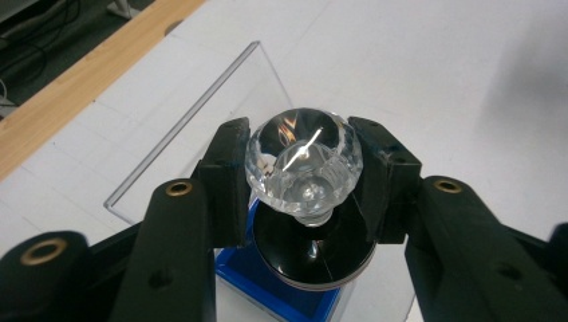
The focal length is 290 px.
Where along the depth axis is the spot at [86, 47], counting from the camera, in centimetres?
141.0 centimetres
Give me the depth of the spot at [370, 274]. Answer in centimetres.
20.3 centimetres
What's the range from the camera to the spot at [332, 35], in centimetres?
33.1 centimetres
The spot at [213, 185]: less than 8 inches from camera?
yes
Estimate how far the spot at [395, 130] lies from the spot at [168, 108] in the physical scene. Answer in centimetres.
22.1 centimetres
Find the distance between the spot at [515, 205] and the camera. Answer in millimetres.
220 millimetres
